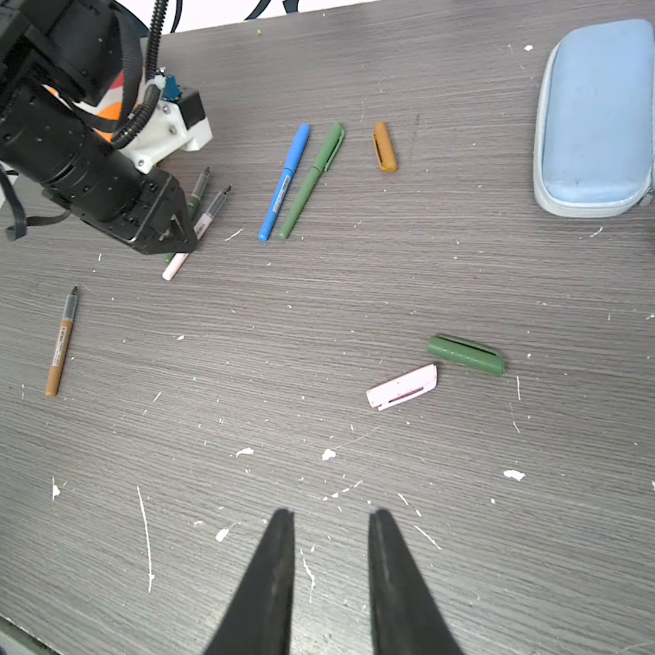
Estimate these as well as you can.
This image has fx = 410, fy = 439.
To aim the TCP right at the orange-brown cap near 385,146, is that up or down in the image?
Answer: Up.
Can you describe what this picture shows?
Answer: A black robot arm reaches over a scratched grey wood-grain table scattered with pens and loose pen caps, with a light blue case at the upper right and two dark gripper fingers at the bottom.
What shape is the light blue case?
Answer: It is a rectangle with rounded corners.
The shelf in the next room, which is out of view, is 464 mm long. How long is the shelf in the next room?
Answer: The shelf in the next room is 464 mm long.
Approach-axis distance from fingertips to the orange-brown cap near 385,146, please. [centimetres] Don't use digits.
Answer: Thirty-seven centimetres.
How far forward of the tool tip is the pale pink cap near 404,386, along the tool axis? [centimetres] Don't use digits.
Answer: Nineteen centimetres.
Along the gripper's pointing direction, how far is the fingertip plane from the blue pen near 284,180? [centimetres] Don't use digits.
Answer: Thirty-eight centimetres.
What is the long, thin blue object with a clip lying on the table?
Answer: It is a blue pen with its cap on.
